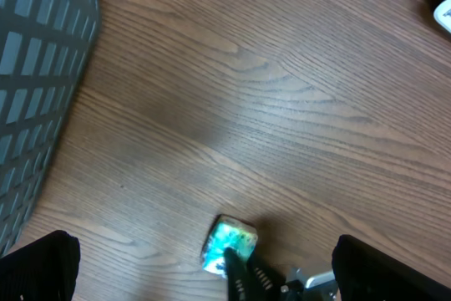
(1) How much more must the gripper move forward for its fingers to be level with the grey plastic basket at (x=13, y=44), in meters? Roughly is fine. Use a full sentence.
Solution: The forward offset of the grey plastic basket at (x=13, y=44) from the gripper's fingertips along the gripper's pointing direction is 0.10 meters.
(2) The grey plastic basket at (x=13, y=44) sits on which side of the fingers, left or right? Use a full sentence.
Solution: Horizontally, the grey plastic basket at (x=13, y=44) is offset from the gripper to the left.
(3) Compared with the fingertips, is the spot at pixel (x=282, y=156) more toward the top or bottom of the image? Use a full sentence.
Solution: The spot at pixel (x=282, y=156) is nearer the top of the image than the fingertips.
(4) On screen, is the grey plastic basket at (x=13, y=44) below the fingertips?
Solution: No.
